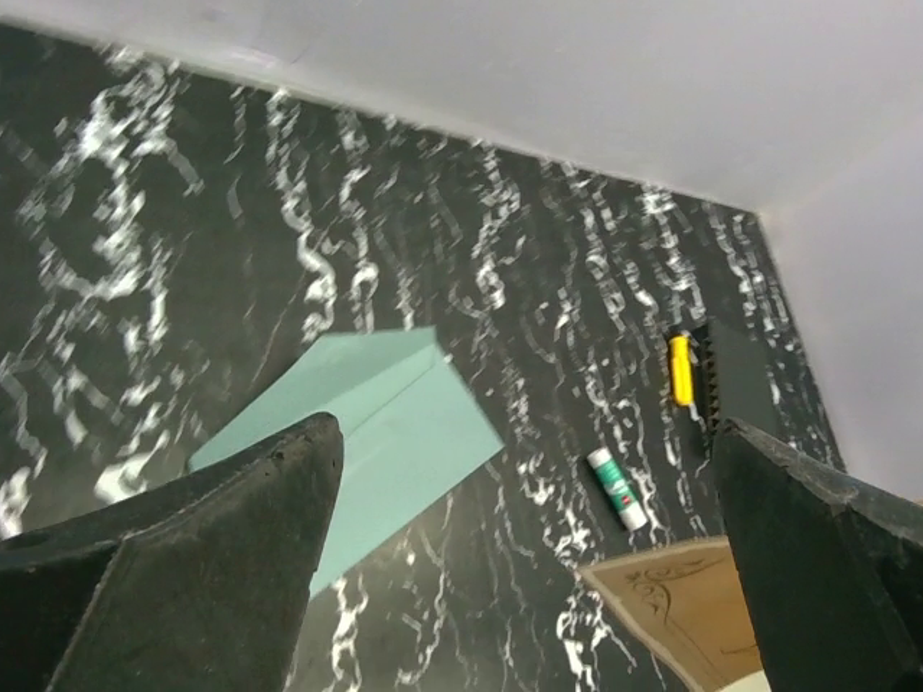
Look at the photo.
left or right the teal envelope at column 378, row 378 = Left.
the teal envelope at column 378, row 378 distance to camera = 50.5 centimetres.
